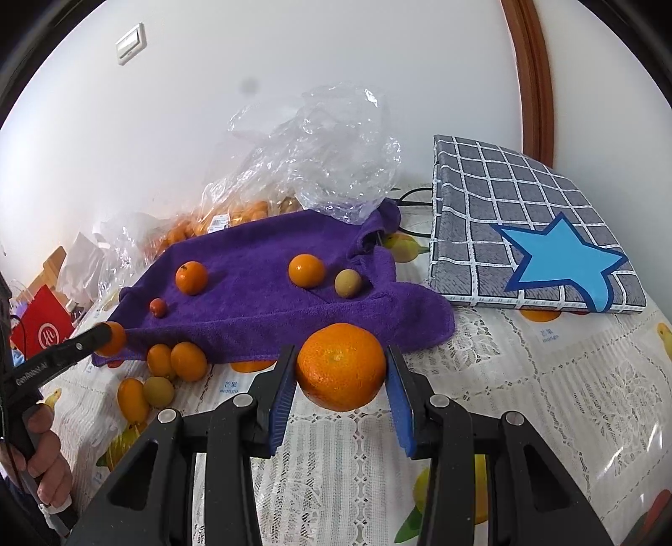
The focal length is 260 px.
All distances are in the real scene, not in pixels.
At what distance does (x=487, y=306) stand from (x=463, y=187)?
0.173 meters

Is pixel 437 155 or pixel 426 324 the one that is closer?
pixel 426 324

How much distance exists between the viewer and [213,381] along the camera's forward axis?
18.3cm

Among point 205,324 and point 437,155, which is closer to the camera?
point 205,324

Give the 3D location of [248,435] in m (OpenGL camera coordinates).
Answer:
(-0.028, -0.044, -0.064)

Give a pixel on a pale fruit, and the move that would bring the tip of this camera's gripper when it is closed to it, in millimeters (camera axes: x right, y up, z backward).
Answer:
(348,283), offset (5, 38, -88)

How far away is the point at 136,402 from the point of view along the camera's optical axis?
0.480 ft

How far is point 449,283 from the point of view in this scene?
0.190m

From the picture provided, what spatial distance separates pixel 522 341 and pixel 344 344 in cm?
14.0

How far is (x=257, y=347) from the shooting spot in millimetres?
186

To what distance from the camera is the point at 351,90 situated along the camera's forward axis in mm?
239

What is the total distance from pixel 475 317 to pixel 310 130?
0.854ft

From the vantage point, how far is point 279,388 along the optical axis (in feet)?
0.275

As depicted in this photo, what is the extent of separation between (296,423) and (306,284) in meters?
0.127

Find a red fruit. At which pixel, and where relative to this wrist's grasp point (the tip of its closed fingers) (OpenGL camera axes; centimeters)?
(158,307), offset (-21.8, 1.0, -12.3)

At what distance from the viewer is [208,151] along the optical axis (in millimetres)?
434

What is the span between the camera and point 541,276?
0.170m

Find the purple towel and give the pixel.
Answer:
[261,303]

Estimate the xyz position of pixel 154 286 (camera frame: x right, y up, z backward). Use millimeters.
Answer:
(-270, -1, -304)
